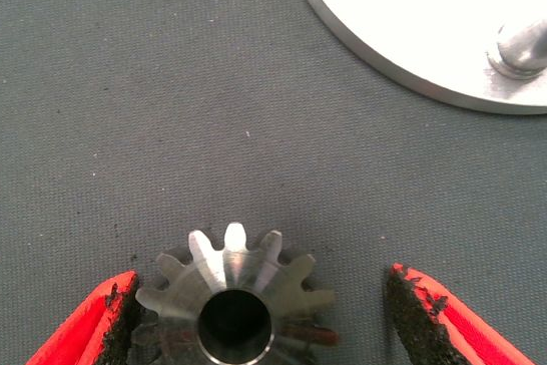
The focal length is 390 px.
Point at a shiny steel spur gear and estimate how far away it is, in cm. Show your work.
Position in the image: (253, 335)
Edge pixels: (140, 325), (317, 325)
Apparent size = 317 − 140 = 177 px
Actual size ≈ 3.9 cm
Depth = focal length × actual size / apparent size = 390 × 3.9 / 177 = 8.6 cm
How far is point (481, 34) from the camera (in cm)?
9.8
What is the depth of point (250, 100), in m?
0.107
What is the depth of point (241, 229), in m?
0.089
